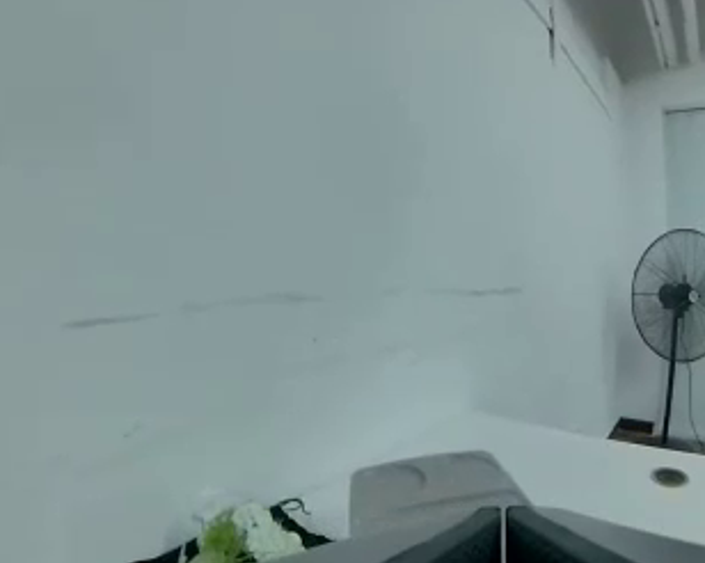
Q: What's the camera's distance to the spot at (655,42), in cm?
A: ~139.6 cm
Q: Between the spot at (248,186) and the spot at (420,390), which is further from where the shot was taken?
A: The spot at (420,390)
Q: The spot at (193,307) — depth, in cm?
A: ~46.9 cm
Q: Measure the spot at (408,291) to the spot at (703,170), straight line. Answer in cm.
A: ~220.6 cm
Q: Distance of the spot at (193,307) relative to the spot at (310,300), in cm?
A: ~17.3 cm
